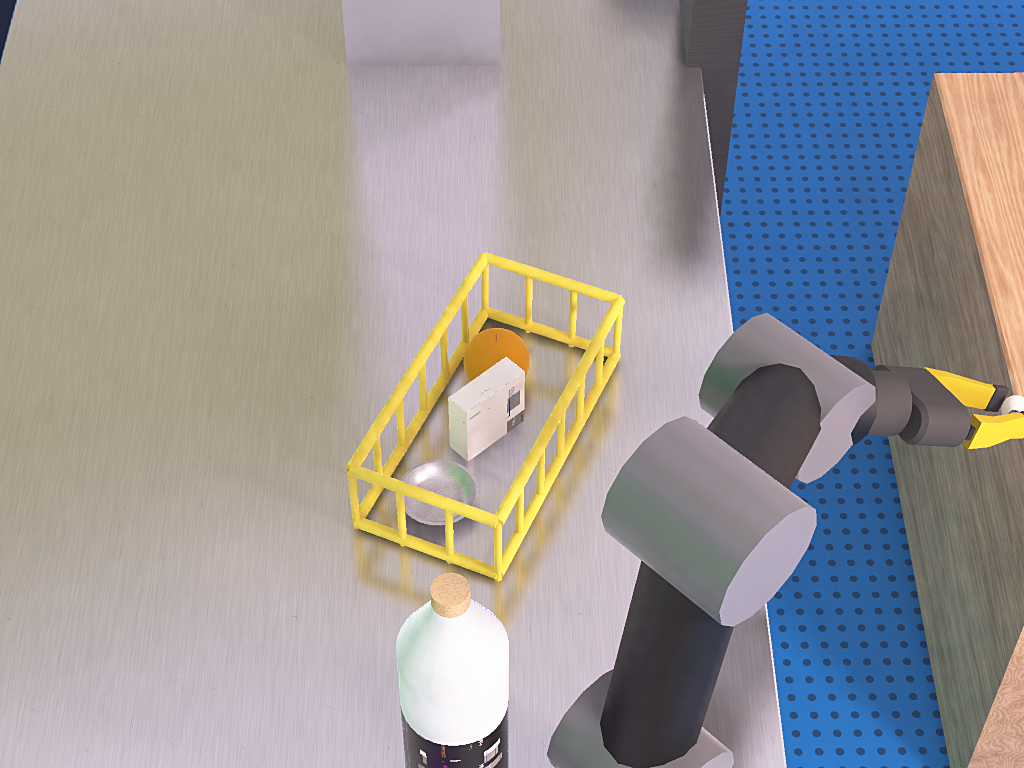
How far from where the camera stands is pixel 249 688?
1.666 meters

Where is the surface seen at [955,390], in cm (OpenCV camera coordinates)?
(42.3, 0.6, 174.3)

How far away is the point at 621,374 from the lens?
1.913 meters

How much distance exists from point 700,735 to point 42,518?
27.69 inches

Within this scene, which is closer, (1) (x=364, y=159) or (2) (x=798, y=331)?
(1) (x=364, y=159)

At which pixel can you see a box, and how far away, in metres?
[486,408], 1.800 metres

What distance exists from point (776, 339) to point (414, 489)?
36.4 centimetres

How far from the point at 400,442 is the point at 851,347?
1.395m

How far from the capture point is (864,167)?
131.00 inches

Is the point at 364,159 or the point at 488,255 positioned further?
the point at 364,159

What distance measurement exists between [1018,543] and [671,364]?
1.839ft

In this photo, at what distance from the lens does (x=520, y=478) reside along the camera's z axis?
170.3 cm

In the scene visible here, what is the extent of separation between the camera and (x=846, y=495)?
111.92 inches

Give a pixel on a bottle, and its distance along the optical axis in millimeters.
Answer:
(454, 681), 1392 millimeters

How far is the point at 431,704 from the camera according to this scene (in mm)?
1412

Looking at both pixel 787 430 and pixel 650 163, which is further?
pixel 650 163

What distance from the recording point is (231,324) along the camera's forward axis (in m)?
1.957

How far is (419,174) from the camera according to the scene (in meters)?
2.110

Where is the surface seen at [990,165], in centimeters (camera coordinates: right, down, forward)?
(64.7, -29.5, 246.9)
